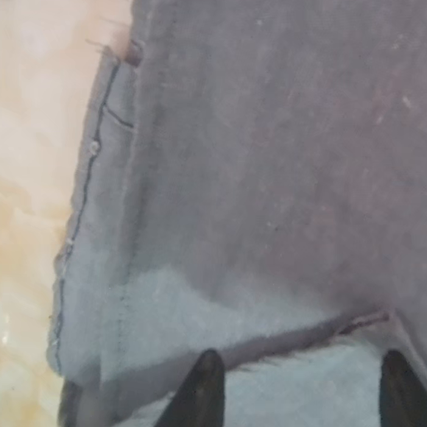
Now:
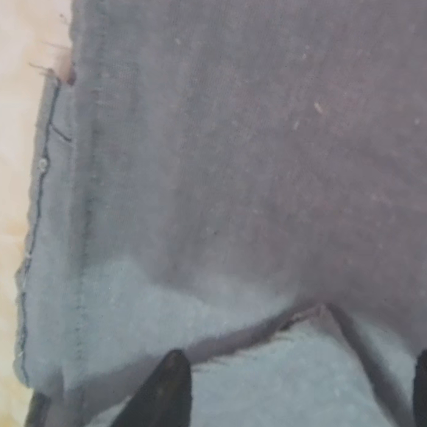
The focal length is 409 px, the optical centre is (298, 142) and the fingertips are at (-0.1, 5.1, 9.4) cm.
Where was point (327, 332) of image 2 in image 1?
[392, 338]
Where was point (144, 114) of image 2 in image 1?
[210, 99]
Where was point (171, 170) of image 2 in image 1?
[236, 160]
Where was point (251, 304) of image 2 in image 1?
[308, 304]
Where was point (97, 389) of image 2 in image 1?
[134, 382]
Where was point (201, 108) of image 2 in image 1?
[277, 96]
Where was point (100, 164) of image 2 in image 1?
[159, 151]
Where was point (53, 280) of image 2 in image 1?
[96, 269]
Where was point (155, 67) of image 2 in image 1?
[229, 49]
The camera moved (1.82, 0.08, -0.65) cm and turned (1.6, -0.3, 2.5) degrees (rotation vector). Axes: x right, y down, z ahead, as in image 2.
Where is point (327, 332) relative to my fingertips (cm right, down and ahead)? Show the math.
Same point in image 1: (392, 338)
Lens distortion: small
With the camera's turn undone = (392, 338) rotated by (-1.6, 0.3, -2.5) degrees = (404, 348)
Parallax in x = 404 - 327 = 77 px
Pixels from centre = 404 - 298 = 106 px
Depth = (focal length · move right - pixels from centre · move ahead) / parallax = (409 · 1.82 - 106 · (-0.65)) / 77 = (744.38 - (-68.9)) / 77 = 813.28 / 77 = 10.6 cm
Right of the camera ≈ 0.8 cm
Down from the camera ≈ 4.6 cm
From the fingertips = (right, down, depth) - fingertips = (0.8, 4.6, 10.6) - (-0.1, 5.1, 9.4) = (0.9, -0.5, 1.2) cm
Between the fingers? maybe
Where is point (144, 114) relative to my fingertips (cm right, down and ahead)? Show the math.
Same point in image 1: (210, 99)
Lens distortion: small
With the camera's turn undone = (210, 99) rotated by (-1.6, 0.3, -2.5) degrees = (211, 114)
Parallax in x = 211 - 144 = 67 px
Pixels from centre = 211 - 298 = -87 px
Depth = (focal length · move right - pixels from centre · move ahead) / parallax = (409 · 1.82 - (-87) · (-0.65)) / 67 = (744.38 - 56.55) / 67 = 687.83 / 67 = 10.3 cm
Right of the camera = (x - centre x) · depth / focal length = (144 - 298) · 10.3 / 409 = -3.9 cm
Down from the camera = (y - centre y) · depth / focal length = (114 - 142) · 10.3 / 409 = -0.7 cm
From the fingertips = (right, down, depth) - fingertips = (-3.9, -0.7, 10.3) - (-0.1, 5.1, 9.4) = (-3.8, -5.8, 0.9) cm
Between the fingers? no
